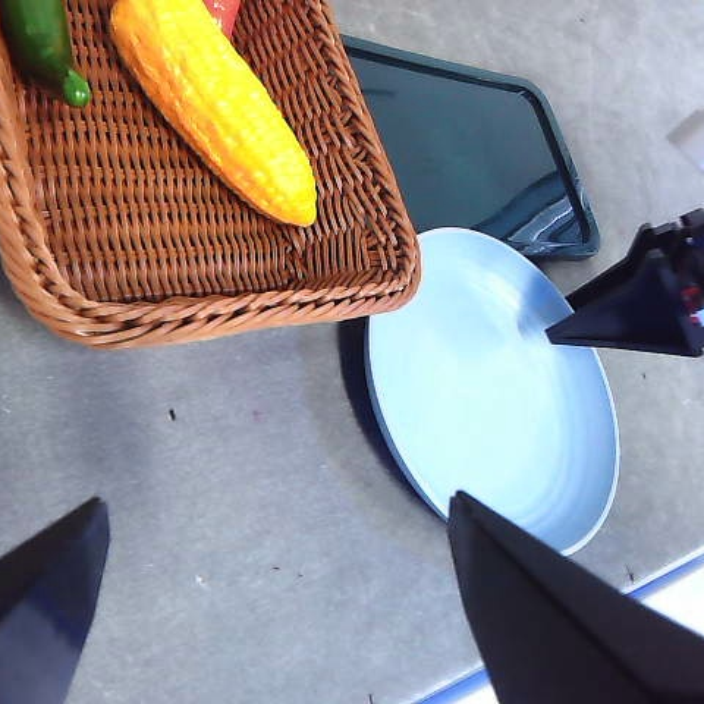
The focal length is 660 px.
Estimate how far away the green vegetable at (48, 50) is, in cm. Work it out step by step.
True span ≈ 2.4 cm
Edges: (15, 61), (70, 44)
Span in the image = sqrt((70 - 15)^2 + (61 - 44)^2) = 58 px
Distance from the camera = focal length * true span / span in the image = 660 * 2.4 / 58 = 27.3 cm
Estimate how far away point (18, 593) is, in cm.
8.8
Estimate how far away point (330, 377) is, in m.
0.357
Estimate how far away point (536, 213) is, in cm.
51.4
